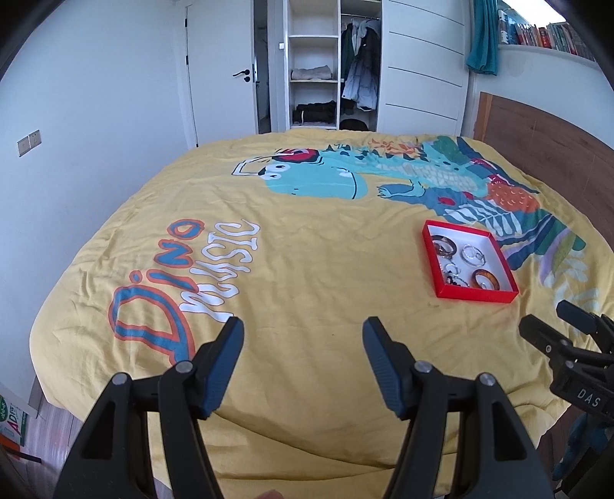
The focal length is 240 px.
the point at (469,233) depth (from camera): 19.4 in.
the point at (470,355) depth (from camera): 11.3 in.
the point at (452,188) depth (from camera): 28.1 in.
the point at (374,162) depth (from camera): 33.9 in.
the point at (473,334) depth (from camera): 12.5 in.
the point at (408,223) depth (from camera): 21.6 in.
